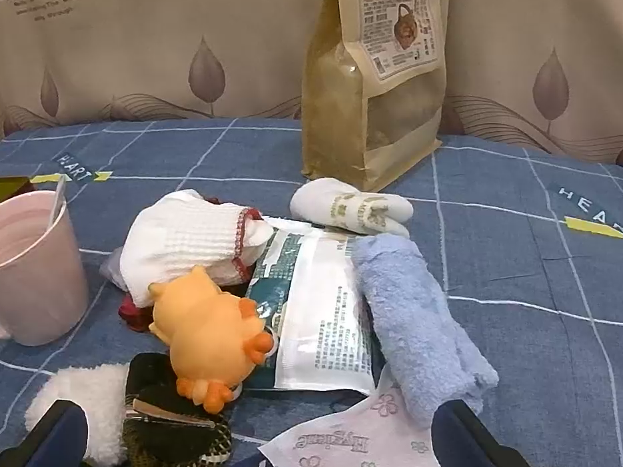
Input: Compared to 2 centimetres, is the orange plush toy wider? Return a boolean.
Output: True
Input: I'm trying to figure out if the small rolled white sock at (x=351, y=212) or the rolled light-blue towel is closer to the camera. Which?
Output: The rolled light-blue towel.
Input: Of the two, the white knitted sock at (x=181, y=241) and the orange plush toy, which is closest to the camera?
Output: The orange plush toy.
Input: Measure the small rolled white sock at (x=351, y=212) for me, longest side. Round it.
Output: Approximately 9 centimetres.
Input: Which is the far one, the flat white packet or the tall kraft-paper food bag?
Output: The tall kraft-paper food bag.
